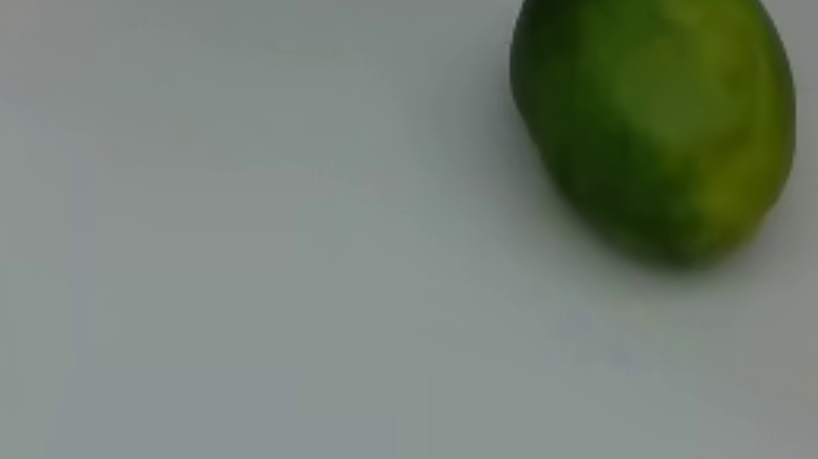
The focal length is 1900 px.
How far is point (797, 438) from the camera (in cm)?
44.1
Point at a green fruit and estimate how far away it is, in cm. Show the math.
Position in the image: (655, 95)
Endpoints: (539, 161), (778, 41)
Size in pixels = sqrt((778 - 539)**2 + (161 - 41)**2) = 267 px
True size ~ 6.2 cm
Depth = focal length * true size / size in pixels = 1900 * 6.2 / 267 = 44.1 cm
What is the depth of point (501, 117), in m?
0.500
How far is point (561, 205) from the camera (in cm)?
48.1
